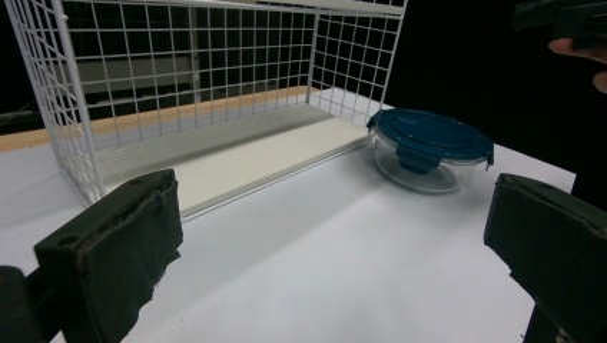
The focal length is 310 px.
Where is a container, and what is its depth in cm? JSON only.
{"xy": [431, 150], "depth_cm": 34.7}
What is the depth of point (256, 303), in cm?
23.1
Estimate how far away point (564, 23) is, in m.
0.257
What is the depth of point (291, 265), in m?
0.268
